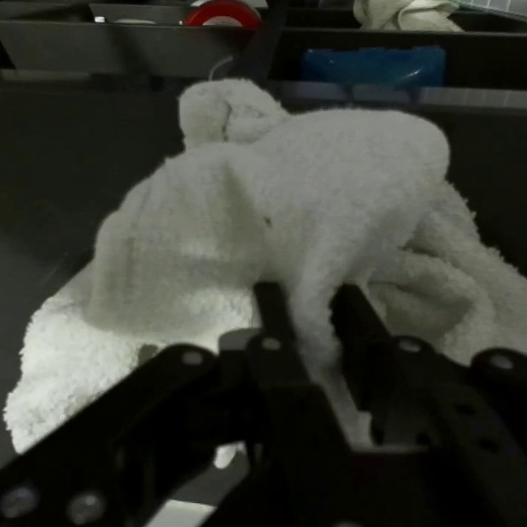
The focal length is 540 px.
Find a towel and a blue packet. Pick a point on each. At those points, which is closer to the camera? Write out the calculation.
Towel: pixel (304, 200), depth ≈ 15.1 cm
Blue packet: pixel (396, 68), depth ≈ 42.5 cm
Comparison: 15.1 < 42.5
Answer: towel
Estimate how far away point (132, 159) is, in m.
0.200
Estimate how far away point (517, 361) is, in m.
0.118
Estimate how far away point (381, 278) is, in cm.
16.4
